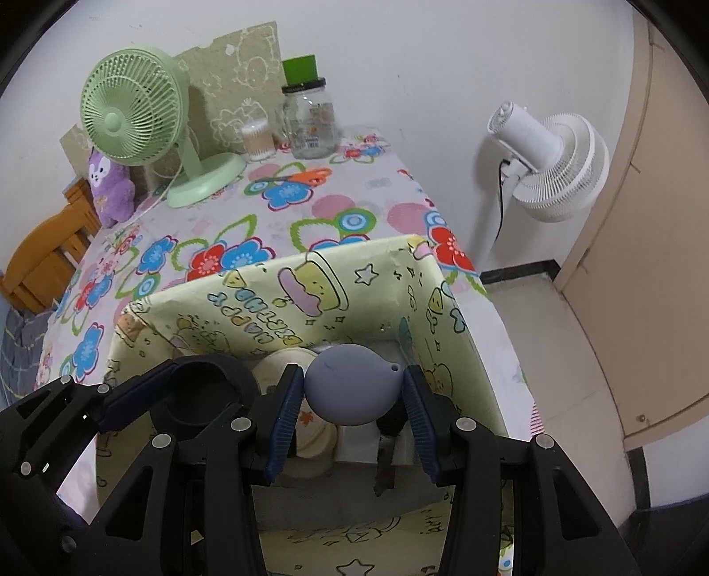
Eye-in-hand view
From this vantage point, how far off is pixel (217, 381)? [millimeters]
127 millimeters from the camera.
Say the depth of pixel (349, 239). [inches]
The camera is 11.2 inches from pixel (349, 239).
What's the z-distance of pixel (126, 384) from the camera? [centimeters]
9.1 centimeters or so.
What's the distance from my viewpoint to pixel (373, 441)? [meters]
I'd say 0.138 meters.
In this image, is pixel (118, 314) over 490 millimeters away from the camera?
No
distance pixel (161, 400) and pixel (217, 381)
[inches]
Somewhere around 1.3 inches.
